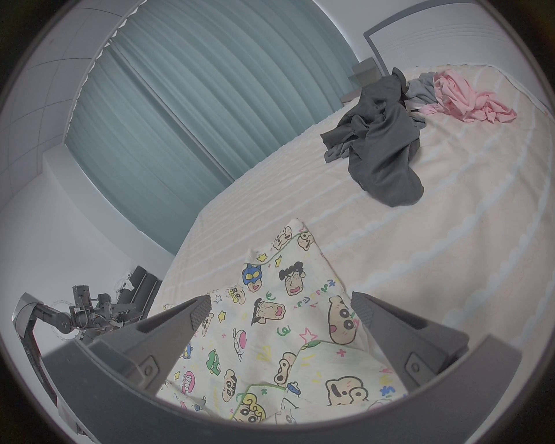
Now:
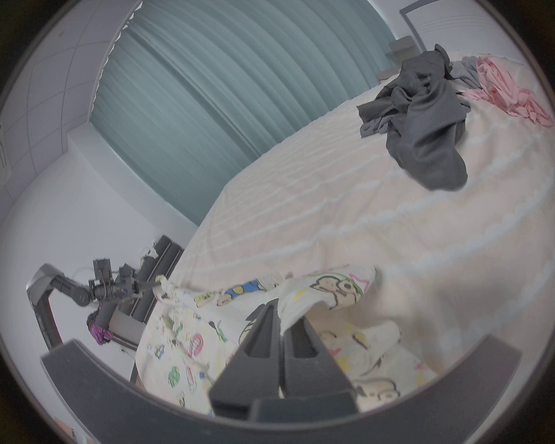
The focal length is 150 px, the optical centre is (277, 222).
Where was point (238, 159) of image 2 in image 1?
[211, 186]
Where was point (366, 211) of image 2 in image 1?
[333, 233]
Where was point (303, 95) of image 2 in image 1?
[272, 121]
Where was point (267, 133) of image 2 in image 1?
[239, 159]
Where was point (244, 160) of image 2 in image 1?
[218, 186]
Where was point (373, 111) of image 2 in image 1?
[335, 138]
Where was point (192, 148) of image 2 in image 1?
[166, 174]
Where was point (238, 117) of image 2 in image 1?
[210, 144]
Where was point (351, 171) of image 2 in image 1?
[318, 196]
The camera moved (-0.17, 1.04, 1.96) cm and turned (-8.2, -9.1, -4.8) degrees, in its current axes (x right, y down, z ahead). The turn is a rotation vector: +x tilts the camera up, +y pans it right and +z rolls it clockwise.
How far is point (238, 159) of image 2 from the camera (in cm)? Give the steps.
Same point in image 1: (211, 186)
Lens distortion: small
Corrected for the turn = (211, 186) rotated by (8.2, 9.1, 4.8) degrees = (239, 160)
Disparity in x = 239 − 238 = 1 px, too small to triangulate
Estimated depth ≈ 148.2 cm
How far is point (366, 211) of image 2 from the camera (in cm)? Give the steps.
Same point in image 1: (333, 233)
Lens distortion: too large to triangulate
Estimated depth ≈ 19.6 cm
